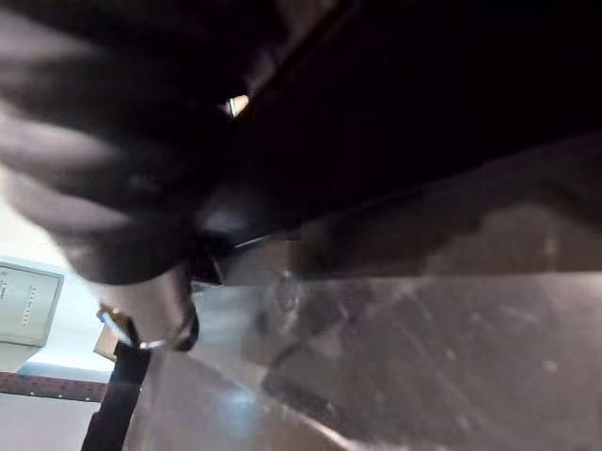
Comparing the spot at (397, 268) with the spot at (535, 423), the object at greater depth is the spot at (397, 268).
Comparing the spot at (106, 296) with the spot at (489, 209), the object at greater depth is the spot at (106, 296).
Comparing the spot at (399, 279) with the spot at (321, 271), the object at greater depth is the spot at (321, 271).
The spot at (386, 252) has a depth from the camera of 3.1 inches.
